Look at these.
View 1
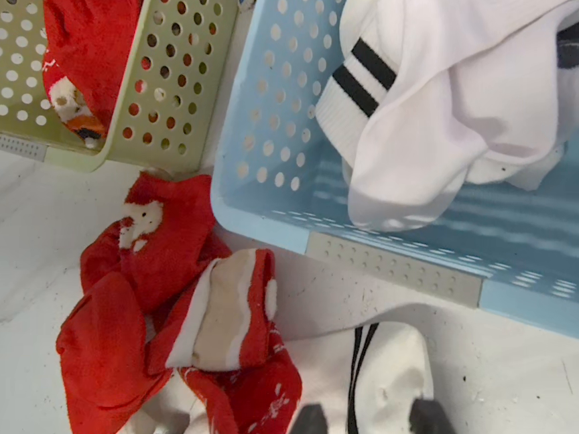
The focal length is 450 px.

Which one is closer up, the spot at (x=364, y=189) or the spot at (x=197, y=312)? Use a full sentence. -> Of the spot at (x=364, y=189) and the spot at (x=197, y=312), the shallower in depth is the spot at (x=364, y=189).
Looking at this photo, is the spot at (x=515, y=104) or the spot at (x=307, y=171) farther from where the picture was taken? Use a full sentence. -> Between the spot at (x=307, y=171) and the spot at (x=515, y=104), the one that lies farther from the camera is the spot at (x=307, y=171).
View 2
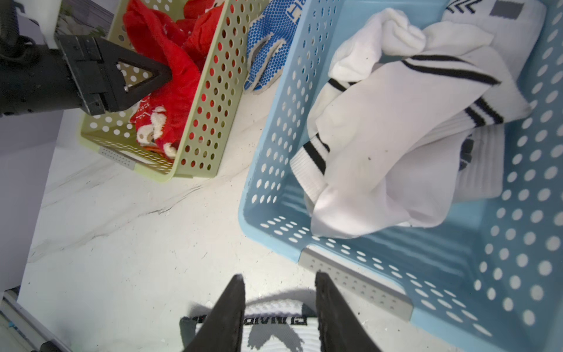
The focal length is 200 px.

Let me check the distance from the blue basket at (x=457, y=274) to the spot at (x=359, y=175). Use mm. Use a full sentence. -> distance from the blue basket at (x=457, y=274) to the spot at (x=359, y=175) is roughly 137 millimetres
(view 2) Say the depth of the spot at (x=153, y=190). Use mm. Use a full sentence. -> The spot at (x=153, y=190) sits 336 millimetres from the camera.
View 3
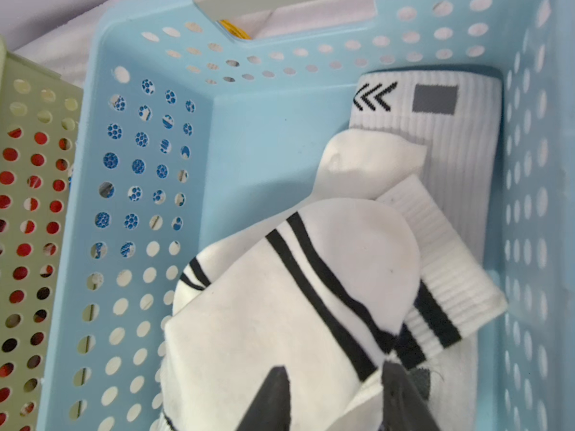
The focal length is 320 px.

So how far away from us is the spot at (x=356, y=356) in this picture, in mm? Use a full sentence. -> The distance from the camera to the spot at (x=356, y=356) is 125 millimetres.
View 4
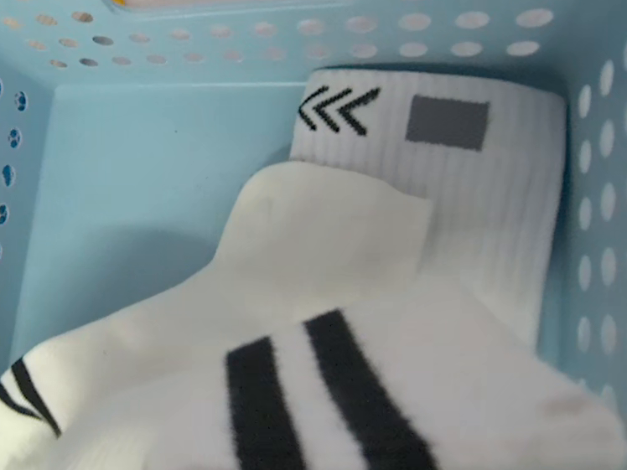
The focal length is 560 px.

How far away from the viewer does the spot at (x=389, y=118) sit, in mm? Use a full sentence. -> In camera coordinates, the spot at (x=389, y=118) has a depth of 192 millimetres.
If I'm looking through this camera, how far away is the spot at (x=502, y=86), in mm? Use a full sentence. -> Looking through the camera, the spot at (x=502, y=86) is about 190 millimetres away.
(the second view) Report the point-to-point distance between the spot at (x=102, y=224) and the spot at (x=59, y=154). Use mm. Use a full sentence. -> The estimated distance from the spot at (x=59, y=154) to the spot at (x=102, y=224) is 234 millimetres.
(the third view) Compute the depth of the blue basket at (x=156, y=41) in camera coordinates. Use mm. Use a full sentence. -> Seen from the camera, the blue basket at (x=156, y=41) lies at a depth of 184 millimetres.
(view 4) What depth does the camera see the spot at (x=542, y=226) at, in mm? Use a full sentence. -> In camera coordinates, the spot at (x=542, y=226) has a depth of 186 millimetres.
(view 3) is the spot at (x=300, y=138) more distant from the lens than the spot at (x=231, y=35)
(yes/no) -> Yes.
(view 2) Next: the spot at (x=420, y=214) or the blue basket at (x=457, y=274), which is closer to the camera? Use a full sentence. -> From the camera's viewpoint, the closer of the spot at (x=420, y=214) and the blue basket at (x=457, y=274) is the spot at (x=420, y=214).
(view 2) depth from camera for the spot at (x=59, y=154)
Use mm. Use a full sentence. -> The spot at (x=59, y=154) appears at a camera distance of 458 millimetres.
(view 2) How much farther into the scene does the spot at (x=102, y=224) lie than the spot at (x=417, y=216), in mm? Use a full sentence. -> The range offset of the spot at (x=102, y=224) beyond the spot at (x=417, y=216) is 216 millimetres.
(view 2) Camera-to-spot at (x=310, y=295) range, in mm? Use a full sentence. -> The picture puts the spot at (x=310, y=295) at a depth of 230 millimetres.
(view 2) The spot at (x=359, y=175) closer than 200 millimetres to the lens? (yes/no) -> Yes.
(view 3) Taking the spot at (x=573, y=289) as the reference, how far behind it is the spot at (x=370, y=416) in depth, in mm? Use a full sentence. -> The additional distance from the camera to the spot at (x=370, y=416), beyond the spot at (x=573, y=289), is 54 millimetres.
